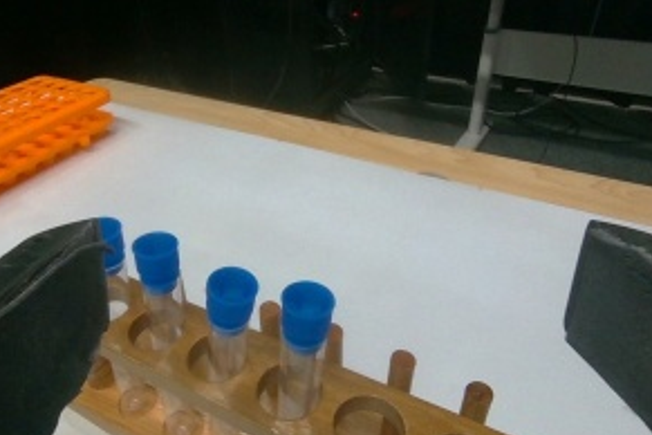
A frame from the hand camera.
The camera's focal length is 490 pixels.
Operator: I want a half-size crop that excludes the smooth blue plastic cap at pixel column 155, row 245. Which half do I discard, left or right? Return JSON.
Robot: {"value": "left"}
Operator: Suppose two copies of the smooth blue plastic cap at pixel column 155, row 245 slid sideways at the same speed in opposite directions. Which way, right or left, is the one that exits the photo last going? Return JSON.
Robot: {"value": "right"}
